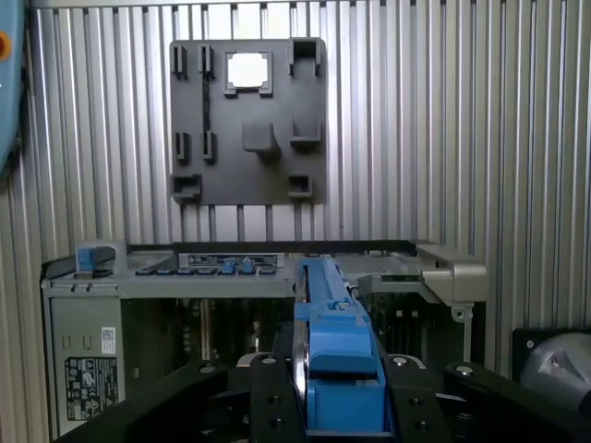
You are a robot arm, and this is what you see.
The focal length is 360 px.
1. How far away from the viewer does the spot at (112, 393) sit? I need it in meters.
Approximately 0.345 m.
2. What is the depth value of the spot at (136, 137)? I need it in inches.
It's roughly 19.3 in from the lens.
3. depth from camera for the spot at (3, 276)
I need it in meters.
Roughly 0.503 m.
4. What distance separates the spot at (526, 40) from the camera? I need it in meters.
Somewhere near 0.479 m.
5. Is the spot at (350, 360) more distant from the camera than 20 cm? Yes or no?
no
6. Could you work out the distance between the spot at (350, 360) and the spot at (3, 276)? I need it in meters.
I'd say 0.592 m.
